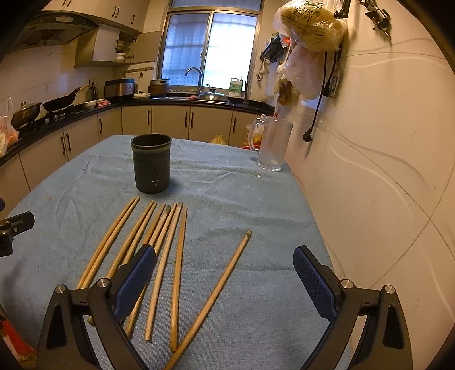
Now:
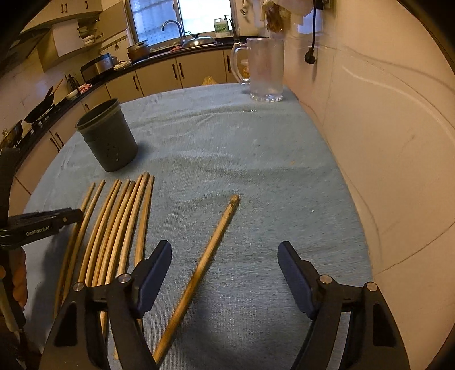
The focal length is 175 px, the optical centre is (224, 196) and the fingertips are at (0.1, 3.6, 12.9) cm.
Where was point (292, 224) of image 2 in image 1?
[284, 253]
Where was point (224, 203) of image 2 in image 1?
[242, 234]
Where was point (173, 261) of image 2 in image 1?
[205, 265]
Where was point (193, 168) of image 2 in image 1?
[218, 208]
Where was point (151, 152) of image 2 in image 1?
[182, 188]
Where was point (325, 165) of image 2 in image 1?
[307, 221]
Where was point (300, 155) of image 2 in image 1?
[291, 213]
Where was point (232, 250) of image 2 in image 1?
[247, 263]
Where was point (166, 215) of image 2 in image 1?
[199, 235]
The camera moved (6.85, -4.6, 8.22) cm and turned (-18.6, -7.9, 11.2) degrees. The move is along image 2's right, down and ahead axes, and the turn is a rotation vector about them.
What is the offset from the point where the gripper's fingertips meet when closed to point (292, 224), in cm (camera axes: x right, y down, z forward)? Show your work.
In image 1: (284, 253)
Lens distortion: small
Corrected for the turn = (284, 253) rotated by (18.6, 7.9, -11.2) degrees = (314, 181)
Shift in y = 181 - 224 = -43 px
Pixels from centre = 181 - 196 = -15 px
Depth = (focal length × move down - pixels from centre × move ahead) / shift = (175 × (-4.6) - (-15) × 8.22) / (-43) = (-805 - (-123.3)) / (-43) = -681.7 / (-43) = 15.9 cm
Right of the camera ≈ 6.6 cm
Down from the camera ≈ 2.8 cm
From the fingertips = (right, down, depth) - fingertips = (6.6, 2.8, 15.9) - (0.1, 3.6, 12.9) = (6.5, -0.8, 3.0) cm
Would the fingertips close on that exact spot? no
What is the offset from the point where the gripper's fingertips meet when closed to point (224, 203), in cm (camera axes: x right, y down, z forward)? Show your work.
In image 1: (242, 234)
Lens distortion: small
Corrected for the turn = (242, 234) rotated by (18.6, 7.9, -11.2) degrees = (268, 170)
Shift in x = 268 - 224 = 44 px
Pixels from centre = 268 - 224 = 44 px
Depth = (focal length × move right - pixels from centre × move ahead) / shift = (175 × 6.85 - 44 × 8.22) / 44 = (1198.75 - 361.68) / 44 = 837.07 / 44 = 19.0 cm
Right of the camera = (x - centre x) × depth / focal length = (224 - 224) × 19.0 / 175 = 0.0 cm
Down from the camera = (y - centre y) × depth / focal length = (203 - 196) × 19.0 / 175 = 0.8 cm
From the fingertips = (right, down, depth) - fingertips = (0.0, 0.8, 19.0) - (0.1, 3.6, 12.9) = (-0.1, -2.8, 6.1) cm
Would the fingertips close on that exact spot? no
